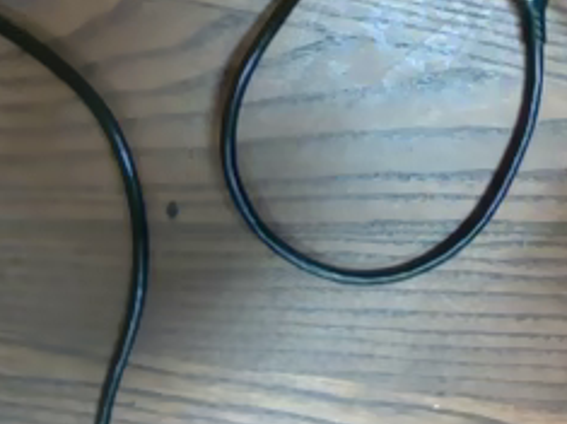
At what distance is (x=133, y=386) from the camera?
28.0cm

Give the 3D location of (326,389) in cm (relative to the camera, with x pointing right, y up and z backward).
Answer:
(1.6, -6.5, -28.4)

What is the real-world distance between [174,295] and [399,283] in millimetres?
79

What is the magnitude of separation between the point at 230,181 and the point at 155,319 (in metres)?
0.056

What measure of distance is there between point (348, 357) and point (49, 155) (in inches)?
4.89

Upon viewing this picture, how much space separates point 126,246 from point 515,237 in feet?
0.447

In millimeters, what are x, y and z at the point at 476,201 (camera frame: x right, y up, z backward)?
(68, 4, -273)

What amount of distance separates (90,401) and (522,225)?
0.543 ft

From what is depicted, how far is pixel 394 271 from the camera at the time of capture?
0.276m

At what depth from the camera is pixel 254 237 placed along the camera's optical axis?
0.271m

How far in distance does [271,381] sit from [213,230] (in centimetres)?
6.0

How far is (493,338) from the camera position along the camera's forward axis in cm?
28.4

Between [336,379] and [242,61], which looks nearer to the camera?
[242,61]

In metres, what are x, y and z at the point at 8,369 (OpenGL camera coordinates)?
(-0.094, -0.055, -0.276)

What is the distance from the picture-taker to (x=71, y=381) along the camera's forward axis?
278 mm

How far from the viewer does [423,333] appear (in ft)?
0.926

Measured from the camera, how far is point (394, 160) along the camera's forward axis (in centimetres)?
26.9

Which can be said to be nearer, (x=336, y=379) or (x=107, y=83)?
(x=107, y=83)

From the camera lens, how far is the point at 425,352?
0.284 metres

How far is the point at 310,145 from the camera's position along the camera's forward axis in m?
0.266

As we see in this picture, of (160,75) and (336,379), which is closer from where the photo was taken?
(160,75)
